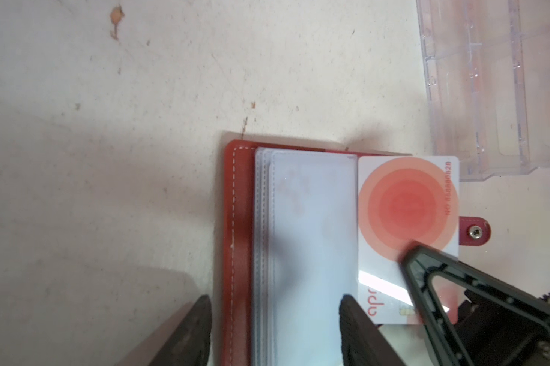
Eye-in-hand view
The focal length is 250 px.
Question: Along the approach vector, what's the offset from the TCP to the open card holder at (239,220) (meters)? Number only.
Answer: 0.024

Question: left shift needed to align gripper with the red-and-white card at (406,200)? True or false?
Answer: false

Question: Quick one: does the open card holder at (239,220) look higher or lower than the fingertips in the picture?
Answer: higher

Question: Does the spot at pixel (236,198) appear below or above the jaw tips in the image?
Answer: above

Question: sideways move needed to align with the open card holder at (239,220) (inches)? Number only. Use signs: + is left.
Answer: 0.6

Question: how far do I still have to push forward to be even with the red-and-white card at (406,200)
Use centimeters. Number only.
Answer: 5.2

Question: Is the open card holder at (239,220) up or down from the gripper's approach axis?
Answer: up

